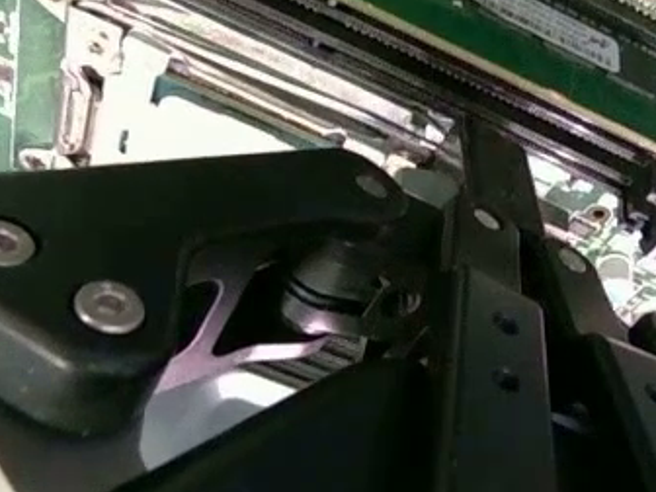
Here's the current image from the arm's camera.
For point x=502, y=280 and point x=637, y=403, which is farther from the camera? Tell me briefly.
=> Ranking point x=502, y=280 and point x=637, y=403 by depth, the farther comes out as point x=502, y=280.
For point x=514, y=463 and point x=528, y=141, which is farther from the camera? Tell me briefly.
=> Ranking point x=514, y=463 and point x=528, y=141 by depth, the farther comes out as point x=528, y=141.
For point x=92, y=438 and point x=241, y=100, which is farther from the camera? Tell me briefly.
=> Ranking point x=92, y=438 and point x=241, y=100 by depth, the farther comes out as point x=241, y=100.
Please report the distance between the lens and point x=0, y=426. (in cm) Tell me briefly.
=> Point x=0, y=426 has a depth from the camera of 7.4 cm.
I want to know how far point x=637, y=403 is from point x=92, y=438. (in cm) Tell me briefly.
=> Going straight from point x=637, y=403 to point x=92, y=438 covers 5.9 cm.
What's the length of the vector from point x=528, y=141 to point x=514, y=463? (in cm) Tell me briefly.
=> The 3D distance between point x=528, y=141 and point x=514, y=463 comes to 9.7 cm.
